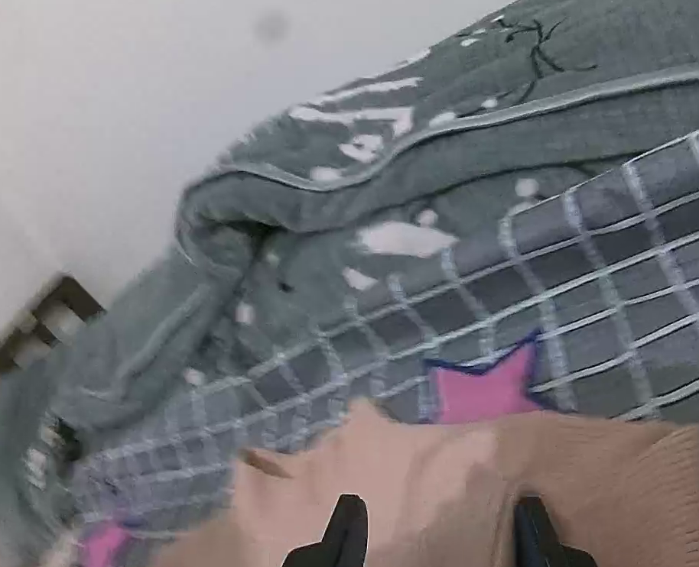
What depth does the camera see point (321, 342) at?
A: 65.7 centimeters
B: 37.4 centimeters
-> B
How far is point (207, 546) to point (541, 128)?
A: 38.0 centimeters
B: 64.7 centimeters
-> A
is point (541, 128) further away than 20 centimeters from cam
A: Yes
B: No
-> A
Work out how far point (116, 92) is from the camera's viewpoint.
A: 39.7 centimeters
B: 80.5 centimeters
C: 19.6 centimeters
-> B
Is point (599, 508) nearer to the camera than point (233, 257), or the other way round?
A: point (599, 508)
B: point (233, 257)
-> A
